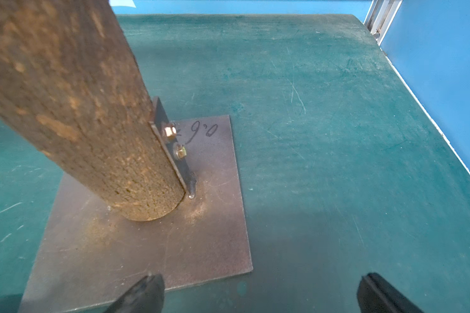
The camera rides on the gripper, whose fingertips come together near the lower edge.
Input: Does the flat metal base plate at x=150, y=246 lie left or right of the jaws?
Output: left
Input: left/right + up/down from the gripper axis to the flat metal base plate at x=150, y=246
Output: left: 0.081 metres; down: 0.030 metres
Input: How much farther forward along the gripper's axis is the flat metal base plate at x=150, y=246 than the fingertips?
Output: 0.058 metres
